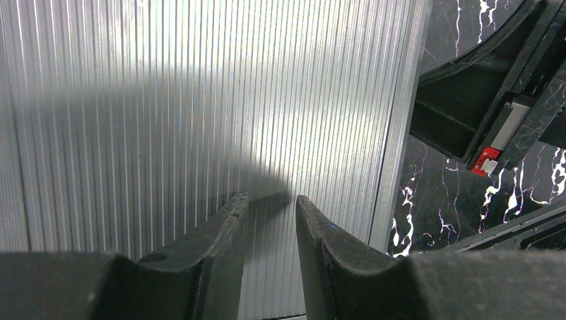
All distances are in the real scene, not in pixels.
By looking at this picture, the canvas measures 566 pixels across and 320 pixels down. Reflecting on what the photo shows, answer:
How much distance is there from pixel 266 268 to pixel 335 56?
0.367 ft

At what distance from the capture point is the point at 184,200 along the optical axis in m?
0.14

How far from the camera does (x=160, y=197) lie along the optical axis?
134mm

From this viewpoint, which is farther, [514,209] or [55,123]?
[514,209]

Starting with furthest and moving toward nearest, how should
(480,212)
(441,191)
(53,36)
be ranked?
(480,212), (441,191), (53,36)

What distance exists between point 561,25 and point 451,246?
0.27 meters

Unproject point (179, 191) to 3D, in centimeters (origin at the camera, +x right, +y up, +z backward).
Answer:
(-4.7, -1.4, -13.6)

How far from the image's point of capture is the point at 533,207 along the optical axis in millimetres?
381

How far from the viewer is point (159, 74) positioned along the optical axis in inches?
4.80

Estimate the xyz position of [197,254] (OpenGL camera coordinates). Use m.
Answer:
(-0.021, -0.024, -0.075)

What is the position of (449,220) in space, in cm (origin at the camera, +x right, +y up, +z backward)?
(18.4, -6.7, -33.9)

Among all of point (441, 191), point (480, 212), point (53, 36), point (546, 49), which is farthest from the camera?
point (480, 212)

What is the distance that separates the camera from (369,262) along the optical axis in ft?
0.23

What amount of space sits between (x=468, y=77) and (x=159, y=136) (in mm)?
176

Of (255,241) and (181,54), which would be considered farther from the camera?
(255,241)

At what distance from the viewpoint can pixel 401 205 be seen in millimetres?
311

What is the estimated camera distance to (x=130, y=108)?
12.1 centimetres

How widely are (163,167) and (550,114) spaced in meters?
0.19

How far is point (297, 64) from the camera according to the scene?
14.0cm

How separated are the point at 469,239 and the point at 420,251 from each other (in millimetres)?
72

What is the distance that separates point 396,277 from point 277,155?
116 mm

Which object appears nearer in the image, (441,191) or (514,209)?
(441,191)

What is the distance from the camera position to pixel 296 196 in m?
0.16
